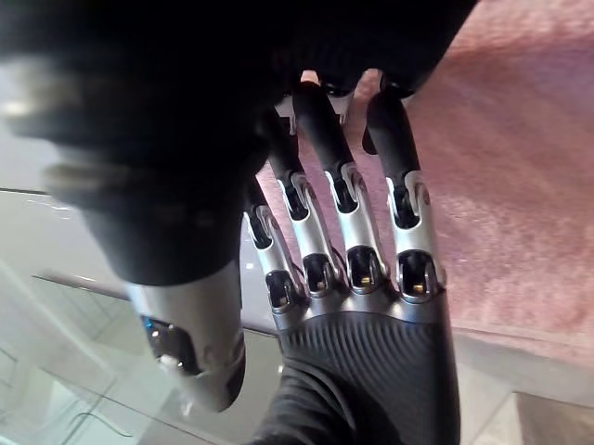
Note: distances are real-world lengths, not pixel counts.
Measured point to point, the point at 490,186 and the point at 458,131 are 45 millimeters apart.
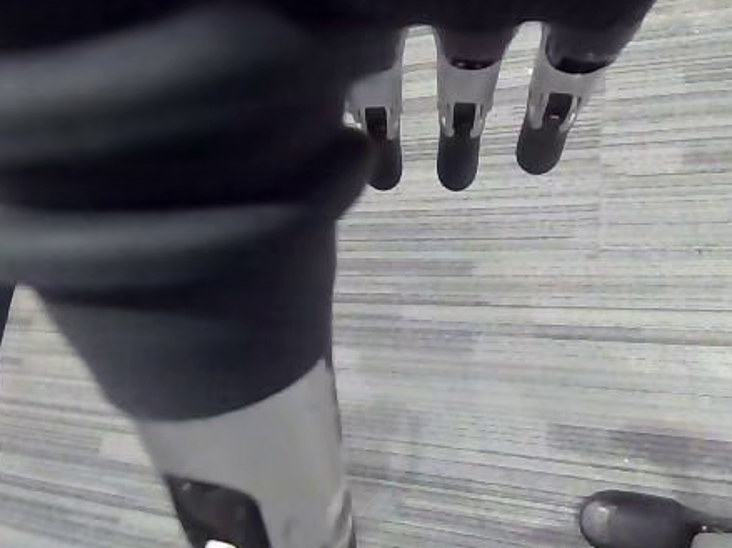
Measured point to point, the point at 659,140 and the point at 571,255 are 179 millimeters apart.
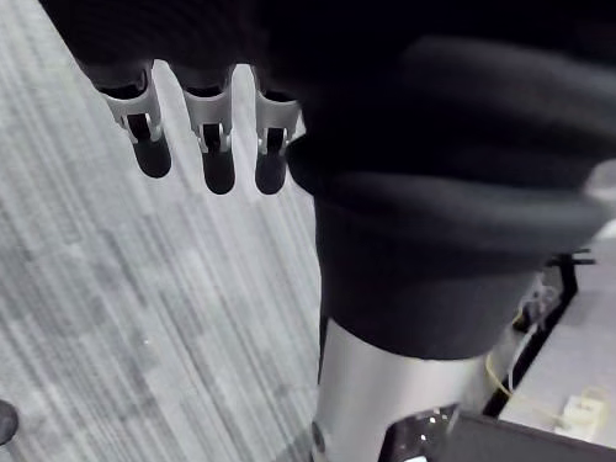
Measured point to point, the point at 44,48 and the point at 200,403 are 631 millimeters apart.
